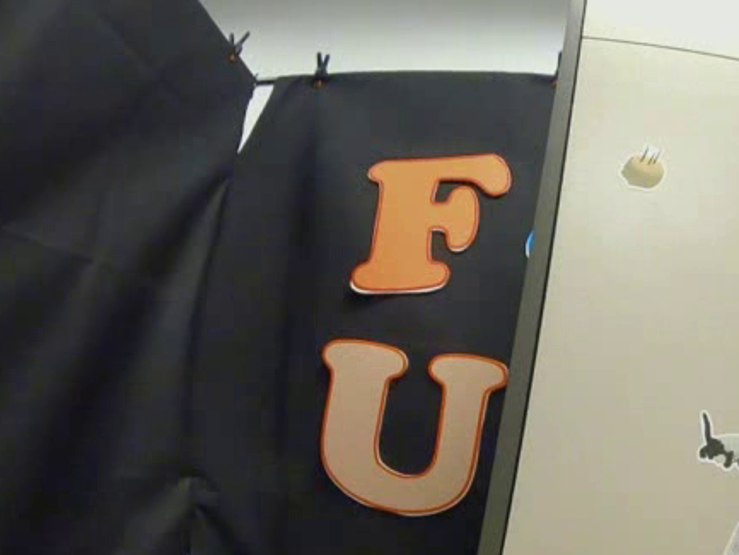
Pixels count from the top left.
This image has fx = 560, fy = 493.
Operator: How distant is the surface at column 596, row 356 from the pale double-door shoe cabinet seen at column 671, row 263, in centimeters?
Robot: 10.1 cm.
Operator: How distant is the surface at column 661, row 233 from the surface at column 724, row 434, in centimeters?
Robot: 18.2 cm.
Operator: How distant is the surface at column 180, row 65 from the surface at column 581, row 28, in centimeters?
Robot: 78.2 cm.
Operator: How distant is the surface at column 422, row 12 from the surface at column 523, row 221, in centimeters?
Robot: 122.4 cm.
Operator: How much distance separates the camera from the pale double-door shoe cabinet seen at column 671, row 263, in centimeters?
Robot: 36.4 cm.
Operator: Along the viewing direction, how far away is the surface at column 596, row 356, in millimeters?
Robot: 359 mm.
